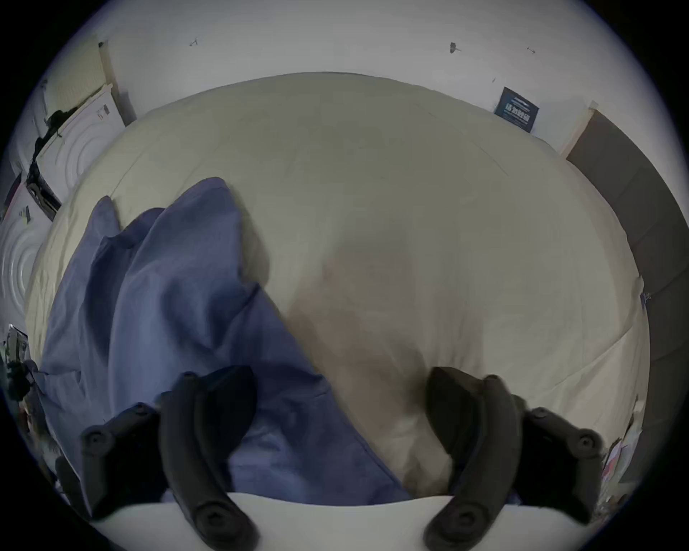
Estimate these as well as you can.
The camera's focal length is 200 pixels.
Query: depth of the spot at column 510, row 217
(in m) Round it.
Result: 0.16m
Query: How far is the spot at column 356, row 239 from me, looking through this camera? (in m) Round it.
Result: 0.13m
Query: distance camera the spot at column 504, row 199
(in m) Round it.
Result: 0.17m
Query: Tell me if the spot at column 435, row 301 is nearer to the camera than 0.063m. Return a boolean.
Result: False
